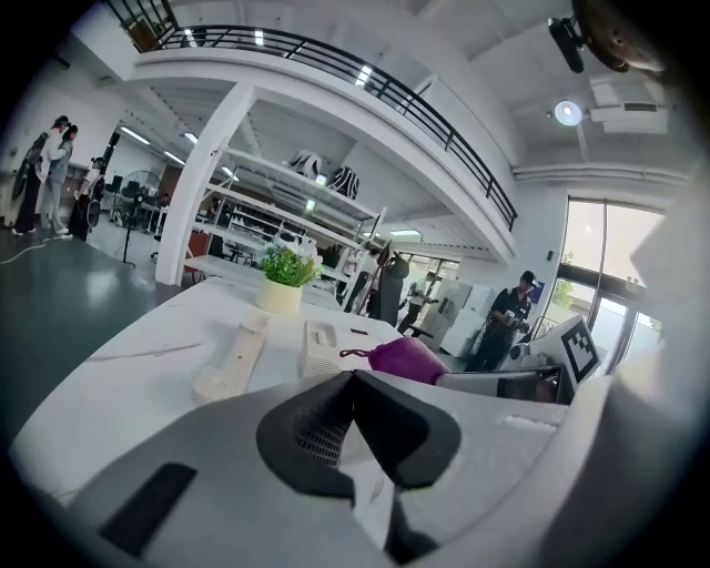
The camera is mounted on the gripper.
How far is the surface at (448, 206) from where the picture was taken? Depth: 7.1 feet.
So which is further, the surface at (445, 224) or the surface at (379, 262)? The surface at (445, 224) sits farther back.
The surface at (276, 144): less than 20 feet from camera? Yep
Which is the closer of the two, the surface at (282, 340) or the surface at (412, 169)? The closer one is the surface at (282, 340).
Give the depth of the surface at (421, 255) relative to the camera. Looks like 15.8 feet.
